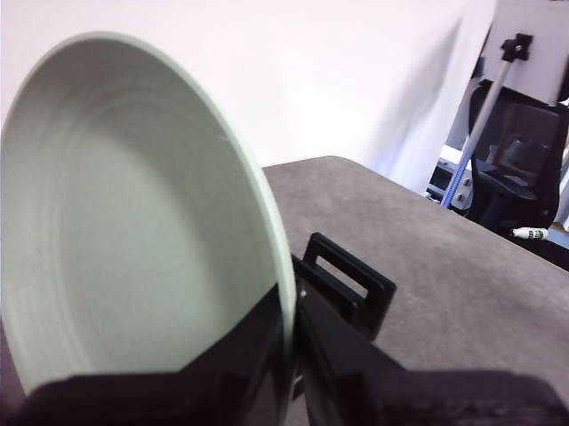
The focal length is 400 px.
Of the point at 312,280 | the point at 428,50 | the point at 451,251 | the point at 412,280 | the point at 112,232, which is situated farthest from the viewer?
the point at 428,50

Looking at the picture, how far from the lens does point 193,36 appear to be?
0.619 m

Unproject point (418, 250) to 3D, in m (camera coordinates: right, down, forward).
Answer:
(0.211, 0.062, 0.672)

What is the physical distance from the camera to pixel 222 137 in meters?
0.129

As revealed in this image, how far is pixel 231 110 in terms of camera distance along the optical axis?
73.4 centimetres

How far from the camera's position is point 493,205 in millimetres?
1293

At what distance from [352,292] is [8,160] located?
0.367 meters

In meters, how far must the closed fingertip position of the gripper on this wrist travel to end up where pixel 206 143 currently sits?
0.061

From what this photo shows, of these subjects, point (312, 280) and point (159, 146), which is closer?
point (159, 146)

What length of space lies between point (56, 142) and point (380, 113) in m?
1.000

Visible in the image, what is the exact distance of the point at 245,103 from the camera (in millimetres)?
751

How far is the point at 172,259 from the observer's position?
0.560ft

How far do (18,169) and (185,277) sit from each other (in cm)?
10.4

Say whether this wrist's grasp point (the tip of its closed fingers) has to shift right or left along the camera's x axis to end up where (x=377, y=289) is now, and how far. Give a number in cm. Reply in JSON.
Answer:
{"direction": "right", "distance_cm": 9.3}

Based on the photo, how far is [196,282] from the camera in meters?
0.166

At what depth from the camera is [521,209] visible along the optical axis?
1696 millimetres

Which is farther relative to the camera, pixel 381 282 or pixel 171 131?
pixel 381 282

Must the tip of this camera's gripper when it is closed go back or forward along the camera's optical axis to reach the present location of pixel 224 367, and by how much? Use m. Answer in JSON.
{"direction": "back", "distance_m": 0.053}

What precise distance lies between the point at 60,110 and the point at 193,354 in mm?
121

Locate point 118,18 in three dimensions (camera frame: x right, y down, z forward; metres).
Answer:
(-0.227, -0.258, 0.533)

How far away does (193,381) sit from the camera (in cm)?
5.6

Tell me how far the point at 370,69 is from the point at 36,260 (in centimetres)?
90.7

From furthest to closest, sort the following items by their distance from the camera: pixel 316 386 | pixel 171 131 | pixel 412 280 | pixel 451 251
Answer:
pixel 451 251, pixel 412 280, pixel 171 131, pixel 316 386

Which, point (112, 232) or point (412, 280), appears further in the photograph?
point (412, 280)

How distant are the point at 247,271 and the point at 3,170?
139 mm

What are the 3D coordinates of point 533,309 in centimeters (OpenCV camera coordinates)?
(35.3, 14.0, 59.1)

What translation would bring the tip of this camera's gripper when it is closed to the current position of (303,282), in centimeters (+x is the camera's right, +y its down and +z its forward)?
(1.4, 4.9, 30.8)
